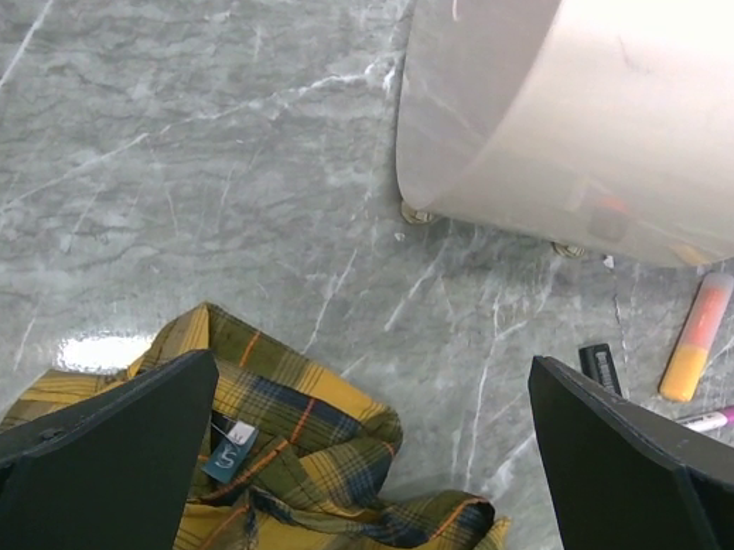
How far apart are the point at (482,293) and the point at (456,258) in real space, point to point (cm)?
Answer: 3.2 centimeters
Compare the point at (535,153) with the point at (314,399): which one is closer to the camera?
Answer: the point at (535,153)
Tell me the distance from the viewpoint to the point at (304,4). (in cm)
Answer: 40.7 centimeters
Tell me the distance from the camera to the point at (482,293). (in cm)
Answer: 39.8 centimeters
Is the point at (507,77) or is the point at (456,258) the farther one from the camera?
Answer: the point at (456,258)
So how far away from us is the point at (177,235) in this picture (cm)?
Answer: 35.0 centimeters
